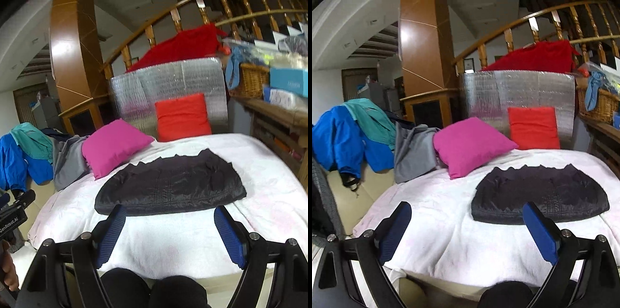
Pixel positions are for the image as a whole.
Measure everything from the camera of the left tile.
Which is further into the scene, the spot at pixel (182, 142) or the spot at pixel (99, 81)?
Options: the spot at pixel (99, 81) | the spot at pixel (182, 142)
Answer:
the spot at pixel (99, 81)
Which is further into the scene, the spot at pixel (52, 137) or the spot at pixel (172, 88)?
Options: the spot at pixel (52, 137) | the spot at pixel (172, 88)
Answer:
the spot at pixel (172, 88)
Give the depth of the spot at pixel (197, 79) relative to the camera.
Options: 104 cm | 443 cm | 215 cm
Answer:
104 cm
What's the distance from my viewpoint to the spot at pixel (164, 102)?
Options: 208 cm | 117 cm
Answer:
117 cm
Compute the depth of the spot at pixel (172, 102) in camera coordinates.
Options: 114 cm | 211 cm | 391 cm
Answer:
114 cm
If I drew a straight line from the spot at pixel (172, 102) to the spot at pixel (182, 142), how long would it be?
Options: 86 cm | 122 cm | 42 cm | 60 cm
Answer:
42 cm
